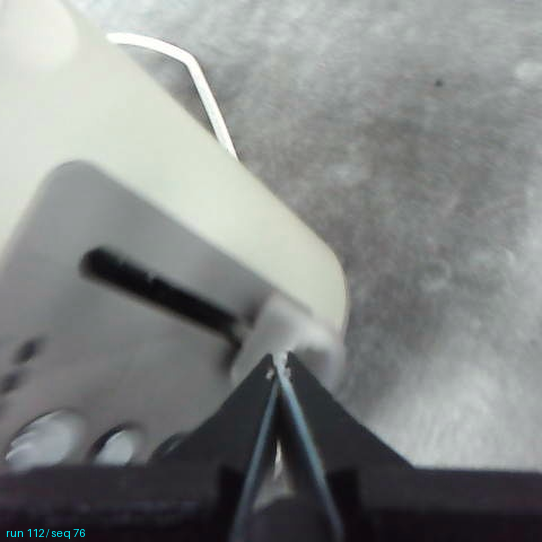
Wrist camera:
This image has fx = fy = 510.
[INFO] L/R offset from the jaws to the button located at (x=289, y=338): Right 0.2 centimeters
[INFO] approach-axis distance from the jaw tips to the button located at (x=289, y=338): 3.9 centimeters
